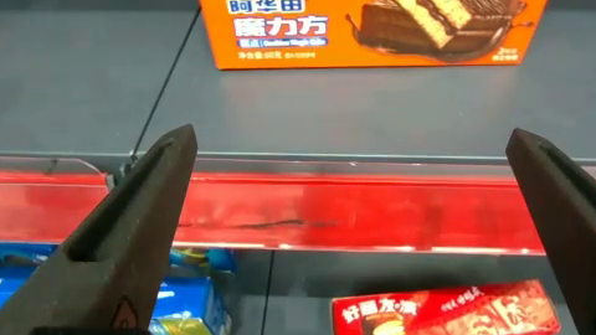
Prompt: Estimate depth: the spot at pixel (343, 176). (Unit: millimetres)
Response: Roughly 198mm

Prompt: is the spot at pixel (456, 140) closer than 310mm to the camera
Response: Yes

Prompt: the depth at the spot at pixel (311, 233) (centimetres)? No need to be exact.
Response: Roughly 21cm

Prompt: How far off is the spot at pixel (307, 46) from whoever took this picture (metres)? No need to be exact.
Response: Roughly 0.24m

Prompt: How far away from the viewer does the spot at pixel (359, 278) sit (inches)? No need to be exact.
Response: Roughly 24in

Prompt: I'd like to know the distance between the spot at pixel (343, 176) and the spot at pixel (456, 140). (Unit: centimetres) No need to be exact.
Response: Roughly 6cm

